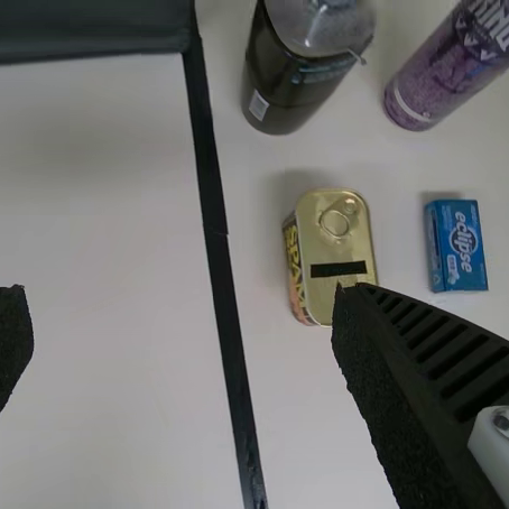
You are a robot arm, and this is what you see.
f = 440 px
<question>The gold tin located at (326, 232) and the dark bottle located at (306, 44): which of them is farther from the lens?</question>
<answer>The gold tin is the farther one.</answer>
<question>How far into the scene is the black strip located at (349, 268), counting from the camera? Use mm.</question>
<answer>That's 319 mm.</answer>
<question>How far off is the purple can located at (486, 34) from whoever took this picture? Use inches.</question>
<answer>The camera is 10.8 in from the purple can located at (486, 34).</answer>
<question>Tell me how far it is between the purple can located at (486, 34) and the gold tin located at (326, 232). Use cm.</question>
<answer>The distance is about 15.8 cm.</answer>
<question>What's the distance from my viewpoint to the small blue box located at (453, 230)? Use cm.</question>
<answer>The camera is 36.2 cm from the small blue box located at (453, 230).</answer>
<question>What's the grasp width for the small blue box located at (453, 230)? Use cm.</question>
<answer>Around 4.3 cm across.</answer>
